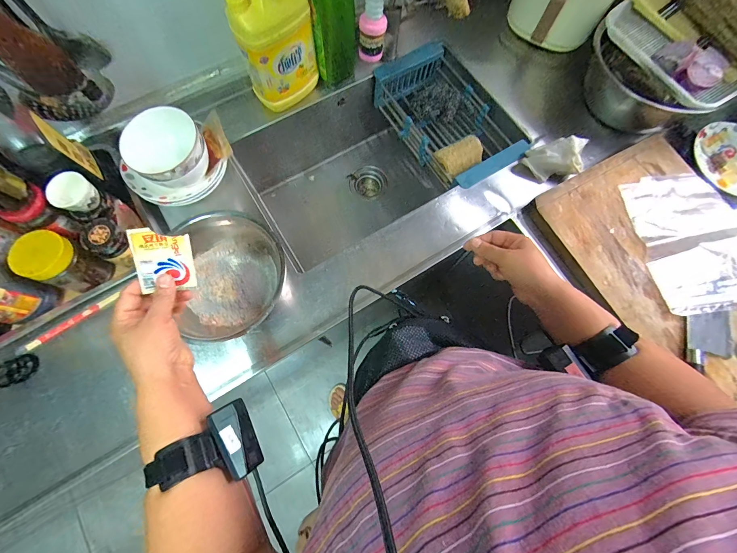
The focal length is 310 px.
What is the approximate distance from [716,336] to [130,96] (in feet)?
4.017

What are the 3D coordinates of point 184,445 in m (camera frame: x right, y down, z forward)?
(-0.177, 0.162, 0.298)

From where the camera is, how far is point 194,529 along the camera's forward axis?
0.279 m

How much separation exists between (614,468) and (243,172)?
856 millimetres

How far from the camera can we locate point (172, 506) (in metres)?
0.280

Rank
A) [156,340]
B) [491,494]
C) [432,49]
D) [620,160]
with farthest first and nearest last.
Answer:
[432,49], [620,160], [156,340], [491,494]

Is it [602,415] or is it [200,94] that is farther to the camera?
[200,94]

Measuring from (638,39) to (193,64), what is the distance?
0.943 m

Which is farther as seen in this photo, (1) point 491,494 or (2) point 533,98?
(2) point 533,98

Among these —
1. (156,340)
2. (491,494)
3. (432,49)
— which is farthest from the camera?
(432,49)

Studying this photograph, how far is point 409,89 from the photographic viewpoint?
2.776ft

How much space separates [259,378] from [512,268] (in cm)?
116.7

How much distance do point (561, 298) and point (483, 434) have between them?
0.765 ft

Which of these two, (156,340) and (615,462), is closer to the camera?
(615,462)

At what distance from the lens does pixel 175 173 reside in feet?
1.780

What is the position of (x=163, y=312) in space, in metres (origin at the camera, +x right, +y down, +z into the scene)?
(-0.228, 0.040, 0.345)

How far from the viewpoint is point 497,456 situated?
0.192 meters

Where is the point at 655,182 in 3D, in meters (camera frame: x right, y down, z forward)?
(0.611, -0.201, 0.662)

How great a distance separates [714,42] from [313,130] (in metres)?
0.872

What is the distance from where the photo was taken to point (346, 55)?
699 mm

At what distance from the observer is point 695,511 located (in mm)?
142

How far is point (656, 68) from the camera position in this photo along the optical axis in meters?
0.637

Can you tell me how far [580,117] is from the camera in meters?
0.797
